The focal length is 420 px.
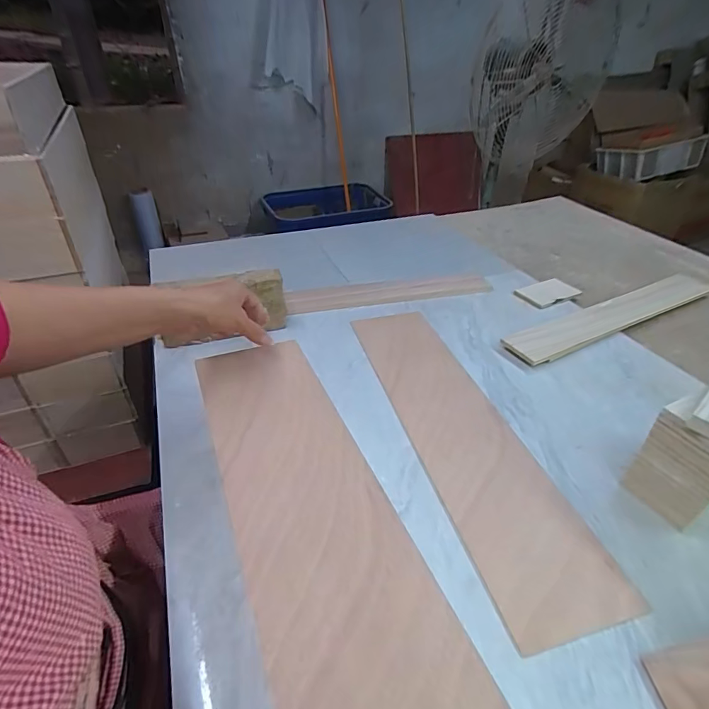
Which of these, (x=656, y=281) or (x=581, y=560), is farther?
(x=656, y=281)

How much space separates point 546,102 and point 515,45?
8.86 inches

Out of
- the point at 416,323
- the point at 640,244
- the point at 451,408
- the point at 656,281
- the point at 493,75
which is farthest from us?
the point at 493,75

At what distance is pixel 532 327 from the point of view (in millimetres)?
772

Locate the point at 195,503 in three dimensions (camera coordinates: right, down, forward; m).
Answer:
(-0.181, 0.170, 0.483)

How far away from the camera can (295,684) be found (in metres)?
0.285

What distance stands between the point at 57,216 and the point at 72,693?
569 mm

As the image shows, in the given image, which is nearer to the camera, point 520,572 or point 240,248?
point 520,572

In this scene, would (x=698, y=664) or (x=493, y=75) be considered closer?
(x=698, y=664)

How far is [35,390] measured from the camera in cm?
70.0

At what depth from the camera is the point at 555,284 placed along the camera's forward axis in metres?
0.912

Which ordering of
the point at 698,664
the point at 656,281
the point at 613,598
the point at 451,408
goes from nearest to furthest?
the point at 698,664 < the point at 613,598 < the point at 451,408 < the point at 656,281

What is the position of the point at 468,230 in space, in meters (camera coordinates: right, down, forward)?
(0.340, -0.371, 1.265)

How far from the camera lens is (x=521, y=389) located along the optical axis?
0.646 meters

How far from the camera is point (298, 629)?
0.312 m

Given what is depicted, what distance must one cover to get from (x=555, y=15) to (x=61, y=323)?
59.49 inches

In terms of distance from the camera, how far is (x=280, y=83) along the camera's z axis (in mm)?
2249

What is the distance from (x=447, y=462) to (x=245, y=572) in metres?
0.281

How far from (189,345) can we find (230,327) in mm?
260

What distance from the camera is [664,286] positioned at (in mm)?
929

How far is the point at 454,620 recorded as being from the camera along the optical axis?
1.045 feet

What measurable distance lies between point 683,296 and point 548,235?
386 millimetres

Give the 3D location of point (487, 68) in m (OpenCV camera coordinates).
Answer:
(0.413, -0.887, 1.310)
